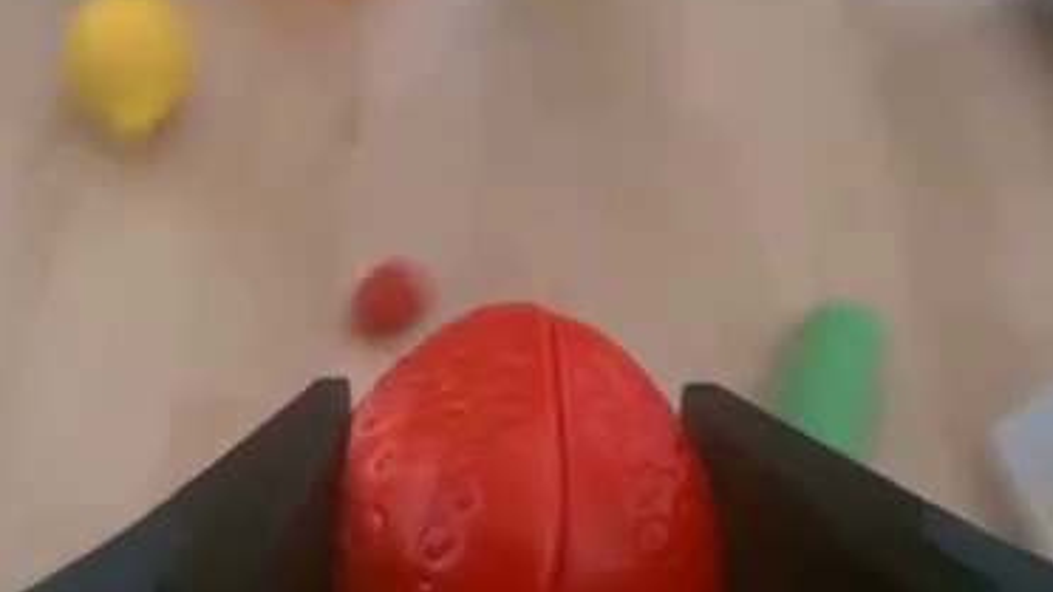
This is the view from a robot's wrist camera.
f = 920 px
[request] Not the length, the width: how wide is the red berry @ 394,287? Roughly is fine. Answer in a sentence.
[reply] I'd estimate 25 millimetres.
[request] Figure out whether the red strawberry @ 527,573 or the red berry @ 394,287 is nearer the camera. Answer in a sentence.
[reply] It's the red strawberry.
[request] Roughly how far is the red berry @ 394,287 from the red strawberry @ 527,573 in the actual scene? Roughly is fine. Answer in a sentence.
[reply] I get 232 millimetres.
